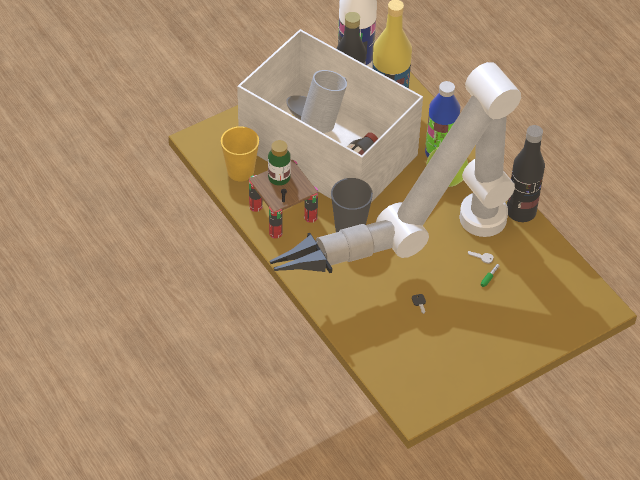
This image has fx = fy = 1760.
**Question:** What's the camera's distance to the spot at (507, 460) in metres?
**Answer:** 4.06

**Question:** Which one is closer to the lens, the spot at (555, 207) or the cup at pixel (240, 152), in this image?
**Answer:** cup at pixel (240, 152)

**Question:** Please verify whether the lens is less than 7 m from the mug at pixel (324, 100). Yes or no?
**Answer:** yes

**Question:** Tell me how far into the scene the bottle at pixel (441, 116) sits, measured from the camera. Answer in metres.
**Answer:** 3.43

**Question:** What's the length of the vector from the cup at pixel (240, 152) to the bottle at pixel (441, 116) in metres?
**Answer:** 0.41

